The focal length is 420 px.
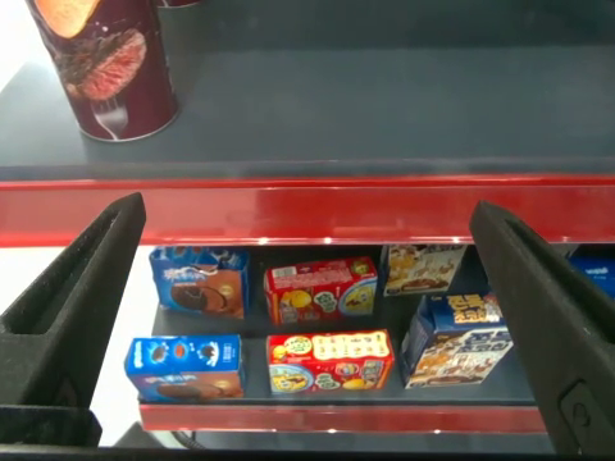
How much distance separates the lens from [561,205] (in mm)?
249

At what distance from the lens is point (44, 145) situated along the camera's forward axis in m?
0.235

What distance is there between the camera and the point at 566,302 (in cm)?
9.0

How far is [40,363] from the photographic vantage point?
0.068 metres

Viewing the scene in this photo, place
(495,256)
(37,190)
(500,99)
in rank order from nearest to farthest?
(495,256) → (37,190) → (500,99)

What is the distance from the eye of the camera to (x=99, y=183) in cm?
22.3

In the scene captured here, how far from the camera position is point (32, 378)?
6.6 centimetres

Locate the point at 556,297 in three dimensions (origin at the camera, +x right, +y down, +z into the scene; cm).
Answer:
(5.2, 1.4, 9.1)

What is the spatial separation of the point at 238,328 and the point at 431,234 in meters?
0.378

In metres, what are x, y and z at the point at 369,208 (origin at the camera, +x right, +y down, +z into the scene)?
(0.035, -0.013, 0.241)

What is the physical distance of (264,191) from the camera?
230mm

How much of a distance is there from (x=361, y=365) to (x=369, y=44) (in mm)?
338

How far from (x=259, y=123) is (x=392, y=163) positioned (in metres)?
0.083

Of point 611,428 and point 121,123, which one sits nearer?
point 611,428

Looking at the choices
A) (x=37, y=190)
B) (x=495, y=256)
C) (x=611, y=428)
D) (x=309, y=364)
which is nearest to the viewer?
(x=611, y=428)

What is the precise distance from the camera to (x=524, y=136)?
0.260m

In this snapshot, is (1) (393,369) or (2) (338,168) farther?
(1) (393,369)

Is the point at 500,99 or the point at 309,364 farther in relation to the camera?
the point at 309,364

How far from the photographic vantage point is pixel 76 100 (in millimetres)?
226

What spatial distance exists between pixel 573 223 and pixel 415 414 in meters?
0.360

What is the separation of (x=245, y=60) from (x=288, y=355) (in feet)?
1.027

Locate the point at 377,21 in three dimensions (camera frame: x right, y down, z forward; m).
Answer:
(0.057, -0.175, 0.355)

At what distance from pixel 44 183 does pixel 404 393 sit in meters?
0.461
